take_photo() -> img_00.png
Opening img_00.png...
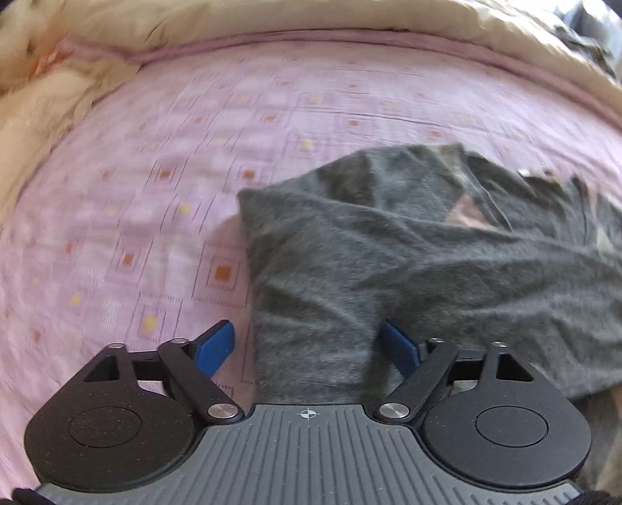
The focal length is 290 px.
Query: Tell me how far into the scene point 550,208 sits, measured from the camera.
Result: Estimated at 16.9cm.
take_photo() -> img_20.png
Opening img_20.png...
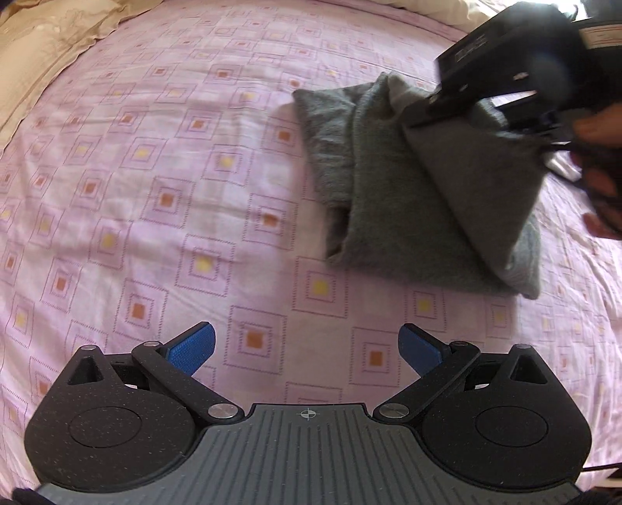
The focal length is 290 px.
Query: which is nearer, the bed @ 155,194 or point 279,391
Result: Point 279,391 is closer.
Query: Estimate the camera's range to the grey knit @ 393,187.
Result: The depth is 21.6cm.
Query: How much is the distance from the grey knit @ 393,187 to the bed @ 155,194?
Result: approx 18.4cm
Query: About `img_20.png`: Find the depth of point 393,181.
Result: 21.7cm, roughly.
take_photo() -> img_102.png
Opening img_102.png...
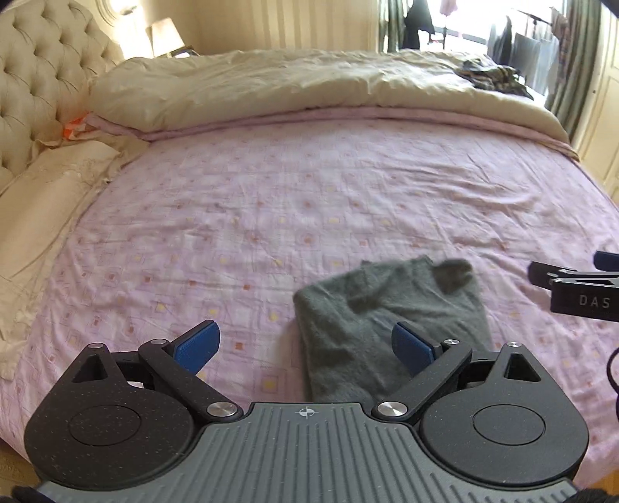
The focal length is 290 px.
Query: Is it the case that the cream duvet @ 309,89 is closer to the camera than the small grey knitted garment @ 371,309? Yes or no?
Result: No
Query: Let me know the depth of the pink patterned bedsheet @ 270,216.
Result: Roughly 46.5cm.
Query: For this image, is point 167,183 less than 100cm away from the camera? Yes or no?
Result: Yes
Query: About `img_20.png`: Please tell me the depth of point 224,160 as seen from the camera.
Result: I'd estimate 21.7cm.
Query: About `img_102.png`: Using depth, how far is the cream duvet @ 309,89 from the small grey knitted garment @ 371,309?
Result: About 62.6cm.
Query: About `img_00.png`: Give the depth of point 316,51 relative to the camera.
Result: I'd estimate 33.8cm.
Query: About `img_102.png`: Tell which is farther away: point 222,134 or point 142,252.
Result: Point 222,134 lies farther out.
